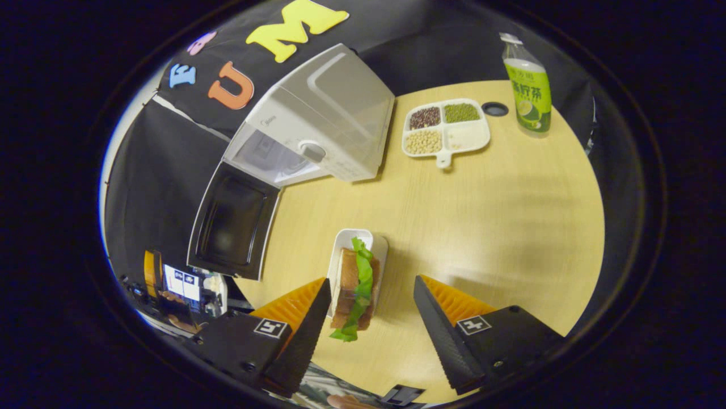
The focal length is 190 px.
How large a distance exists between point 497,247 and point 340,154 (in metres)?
0.263

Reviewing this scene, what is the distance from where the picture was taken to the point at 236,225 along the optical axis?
1.525 feet

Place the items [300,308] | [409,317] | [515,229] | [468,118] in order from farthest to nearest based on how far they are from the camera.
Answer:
[468,118] > [409,317] > [515,229] > [300,308]

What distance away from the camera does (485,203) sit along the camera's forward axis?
0.661 ft

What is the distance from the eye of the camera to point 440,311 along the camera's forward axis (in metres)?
0.084

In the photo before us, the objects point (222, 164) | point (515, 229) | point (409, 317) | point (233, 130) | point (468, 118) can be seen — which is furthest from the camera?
point (233, 130)

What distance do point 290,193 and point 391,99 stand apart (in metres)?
0.444

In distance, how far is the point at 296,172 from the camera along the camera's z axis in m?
0.479

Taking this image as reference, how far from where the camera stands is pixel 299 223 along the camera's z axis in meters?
0.450

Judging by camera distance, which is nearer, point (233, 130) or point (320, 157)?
point (320, 157)

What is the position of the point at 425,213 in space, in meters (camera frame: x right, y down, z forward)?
(0.088, 0.009, 0.252)

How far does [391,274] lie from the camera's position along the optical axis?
0.801ft

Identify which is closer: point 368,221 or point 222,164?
point 368,221

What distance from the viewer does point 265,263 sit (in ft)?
1.644

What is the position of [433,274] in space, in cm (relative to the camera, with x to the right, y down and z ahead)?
(8.9, 9.7, 20.8)

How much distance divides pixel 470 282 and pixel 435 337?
0.131 metres

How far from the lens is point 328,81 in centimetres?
22.6

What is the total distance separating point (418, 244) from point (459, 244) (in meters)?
0.058

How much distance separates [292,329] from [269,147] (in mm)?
652

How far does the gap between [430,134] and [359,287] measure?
0.973 feet

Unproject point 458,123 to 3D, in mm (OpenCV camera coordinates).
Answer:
(165, -170, 259)

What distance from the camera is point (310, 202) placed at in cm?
45.5

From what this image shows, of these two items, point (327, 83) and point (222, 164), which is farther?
point (222, 164)
